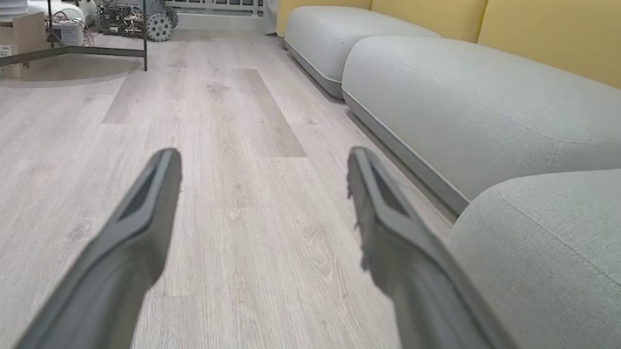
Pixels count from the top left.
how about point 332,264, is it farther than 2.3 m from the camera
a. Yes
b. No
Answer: b. No
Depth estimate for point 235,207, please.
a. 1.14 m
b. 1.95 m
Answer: a. 1.14 m
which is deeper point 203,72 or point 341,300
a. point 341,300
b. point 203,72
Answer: b. point 203,72
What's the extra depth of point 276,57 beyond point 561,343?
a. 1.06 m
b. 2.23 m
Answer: b. 2.23 m
